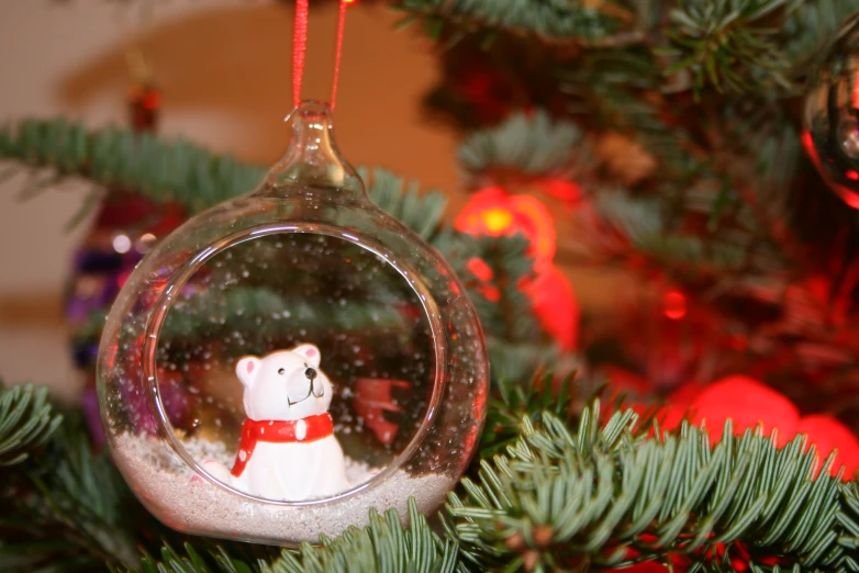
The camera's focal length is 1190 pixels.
Operator: What would you say the width of the white ceramic bear @ x=286, y=429 is?
Robot: 27 mm.
Operator: What would you say the width of the round glass ball ornament @ x=292, y=359 is?
Robot: 78 mm.
Operator: Depth reading at the round glass ball ornament @ x=292, y=359?
Robot: 247 mm.
